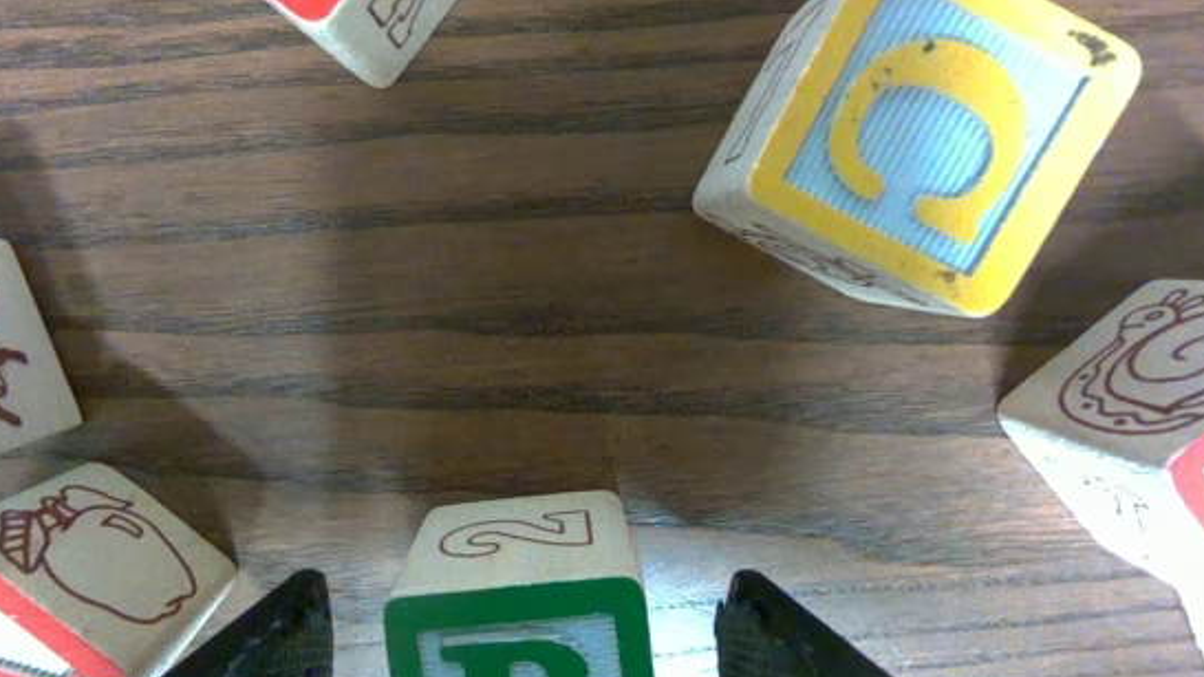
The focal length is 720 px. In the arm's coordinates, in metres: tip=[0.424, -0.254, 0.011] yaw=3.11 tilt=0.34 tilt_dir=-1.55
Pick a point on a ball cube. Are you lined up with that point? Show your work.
Ball cube: pixel (517, 609)
Going straight down, the gripper lands at: (512, 613)
Error right in the picture: about 0.001 m
Error up in the picture: about 0.008 m
Picture right, in the arm's axes = (cos(yaw), sin(yaw)) = (cos(3.11), sin(3.11)) = (-1.000, 0.032)
Picture up, in the arm's axes = (-sin(yaw), cos(yaw)) = (-0.032, -1.000)
Move = error right * picture right + error up * picture up = 0.001 * (-1.000, 0.032) + 0.008 * (-0.032, -1.000) = (-0.001, -0.008) m
Target = tip + move = (0.424, -0.254) + (-0.001, -0.008) = (0.423, -0.262) m
Distance to move = sqrt((-0.001)^2 + (-0.008)^2) = 0.008 m
Lined up (within 0.02 m)? 0.008 < 0.02, so yes
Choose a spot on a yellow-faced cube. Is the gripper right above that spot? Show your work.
Yellow-faced cube: pixel (942, 91)
Going straight down, the gripper lands at: (512, 613)
Error right in the picture: about 0.042 m
Error up in the picture: about 0.063 m
Picture right, in the arm's axes = (cos(yaw), sin(yaw)) = (cos(3.11), sin(3.11)) = (-1.000, 0.032)
Picture up, in the arm's axes = (-sin(yaw), cos(yaw)) = (-0.032, -1.000)
Move = error right * picture right + error up * picture up = 0.042 * (-1.000, 0.032) + 0.063 * (-0.032, -1.000) = (-0.044, -0.062) m
Target = tip + move = (0.424, -0.254) + (-0.044, -0.062) = (0.380, -0.316) m
Distance to move = sqrt((-0.044)^2 + (-0.062)^2) = 0.076 m
Lined up (within 0.02 m)? 0.076 >= 0.02, so no
